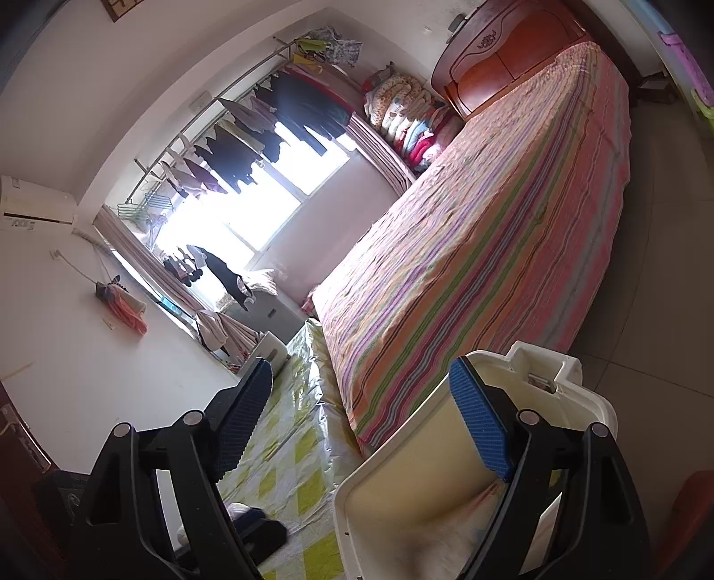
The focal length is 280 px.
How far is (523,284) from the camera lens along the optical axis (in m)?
0.429

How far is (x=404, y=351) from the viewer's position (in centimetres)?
40.4

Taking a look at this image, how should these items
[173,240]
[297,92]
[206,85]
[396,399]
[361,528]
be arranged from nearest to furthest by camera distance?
[361,528] < [396,399] < [206,85] < [297,92] < [173,240]

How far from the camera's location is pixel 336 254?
2.865m

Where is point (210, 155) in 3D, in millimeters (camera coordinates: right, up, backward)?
(-1343, 1238, -1992)

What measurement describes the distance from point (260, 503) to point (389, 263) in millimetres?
599

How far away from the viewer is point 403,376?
1.302ft

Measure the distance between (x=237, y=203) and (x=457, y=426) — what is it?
2.980m

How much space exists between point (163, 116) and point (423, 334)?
2266 mm

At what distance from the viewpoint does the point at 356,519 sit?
0.197 meters

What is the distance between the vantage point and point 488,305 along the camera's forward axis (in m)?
0.421

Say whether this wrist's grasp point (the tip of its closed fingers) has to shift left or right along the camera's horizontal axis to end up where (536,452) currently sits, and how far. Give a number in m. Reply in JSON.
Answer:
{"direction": "right", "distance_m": 0.046}

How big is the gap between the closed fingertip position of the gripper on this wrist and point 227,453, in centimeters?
7.6

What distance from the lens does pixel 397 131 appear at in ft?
7.705

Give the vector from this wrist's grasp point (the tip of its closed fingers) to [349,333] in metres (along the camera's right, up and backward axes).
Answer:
(-0.021, -0.050, -0.448)

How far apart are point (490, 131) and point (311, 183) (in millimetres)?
2224

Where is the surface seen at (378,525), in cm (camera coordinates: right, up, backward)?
(1.9, -23.3, -20.0)

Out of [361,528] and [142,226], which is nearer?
[361,528]

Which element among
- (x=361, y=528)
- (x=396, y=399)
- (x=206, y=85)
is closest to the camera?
(x=361, y=528)

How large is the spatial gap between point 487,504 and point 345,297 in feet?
2.412

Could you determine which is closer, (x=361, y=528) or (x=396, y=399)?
(x=361, y=528)

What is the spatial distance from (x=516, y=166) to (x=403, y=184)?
2.440 metres

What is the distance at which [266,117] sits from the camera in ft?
6.422

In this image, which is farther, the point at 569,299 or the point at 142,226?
the point at 142,226

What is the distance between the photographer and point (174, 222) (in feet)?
7.791

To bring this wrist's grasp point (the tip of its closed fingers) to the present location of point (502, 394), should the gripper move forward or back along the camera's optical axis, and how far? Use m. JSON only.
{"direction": "back", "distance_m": 0.048}

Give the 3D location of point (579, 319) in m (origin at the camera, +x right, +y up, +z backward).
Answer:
(0.477, -0.059, -0.453)
